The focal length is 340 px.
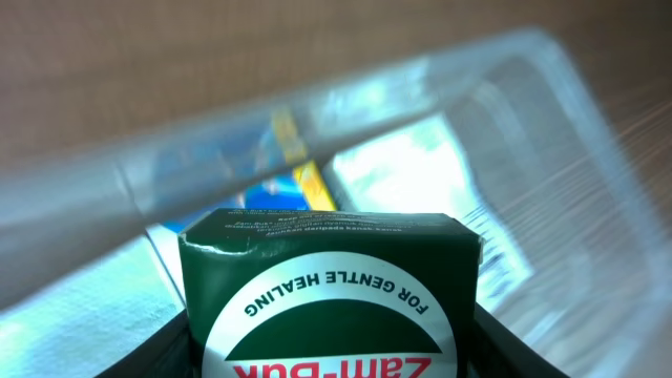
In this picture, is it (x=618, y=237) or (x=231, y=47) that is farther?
(x=618, y=237)

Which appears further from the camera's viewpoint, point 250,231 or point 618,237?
point 618,237

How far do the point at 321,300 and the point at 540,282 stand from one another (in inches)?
9.31

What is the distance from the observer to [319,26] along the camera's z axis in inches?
9.45

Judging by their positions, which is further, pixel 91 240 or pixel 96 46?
pixel 96 46

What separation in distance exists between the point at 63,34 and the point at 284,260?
0.204 meters

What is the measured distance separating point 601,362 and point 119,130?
13.92 inches

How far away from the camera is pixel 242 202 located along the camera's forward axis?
154 millimetres

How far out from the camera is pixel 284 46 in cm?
22.6

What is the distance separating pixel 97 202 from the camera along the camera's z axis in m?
0.166

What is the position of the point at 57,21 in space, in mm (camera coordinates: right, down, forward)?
(-152, -91, 183)

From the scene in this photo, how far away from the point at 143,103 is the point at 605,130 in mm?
386

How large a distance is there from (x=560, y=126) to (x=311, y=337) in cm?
31.7

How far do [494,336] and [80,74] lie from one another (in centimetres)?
22.2

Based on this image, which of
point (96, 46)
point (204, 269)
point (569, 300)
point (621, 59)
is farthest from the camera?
point (621, 59)

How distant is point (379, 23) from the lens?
26.0 centimetres

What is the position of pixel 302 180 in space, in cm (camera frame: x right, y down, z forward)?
(-1.7, -0.5, 16.5)

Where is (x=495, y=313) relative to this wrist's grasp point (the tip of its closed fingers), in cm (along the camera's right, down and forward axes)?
(10.6, 4.9, 13.1)

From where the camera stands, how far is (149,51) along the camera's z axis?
0.195 m

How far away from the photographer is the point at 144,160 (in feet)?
0.586

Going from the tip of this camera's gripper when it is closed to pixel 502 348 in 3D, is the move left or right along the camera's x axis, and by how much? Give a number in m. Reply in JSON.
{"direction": "right", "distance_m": 0.032}

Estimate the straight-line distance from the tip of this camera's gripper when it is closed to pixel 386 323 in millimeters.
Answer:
26

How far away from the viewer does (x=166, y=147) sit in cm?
18.4

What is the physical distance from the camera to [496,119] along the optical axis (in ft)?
0.899

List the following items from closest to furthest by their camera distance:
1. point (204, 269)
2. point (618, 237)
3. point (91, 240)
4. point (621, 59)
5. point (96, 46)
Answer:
point (204, 269) → point (91, 240) → point (96, 46) → point (618, 237) → point (621, 59)

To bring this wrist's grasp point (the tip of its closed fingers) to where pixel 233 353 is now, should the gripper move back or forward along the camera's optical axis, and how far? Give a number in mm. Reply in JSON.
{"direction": "back", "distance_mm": 24}

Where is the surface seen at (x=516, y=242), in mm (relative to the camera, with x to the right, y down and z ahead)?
(131, 38, 248)
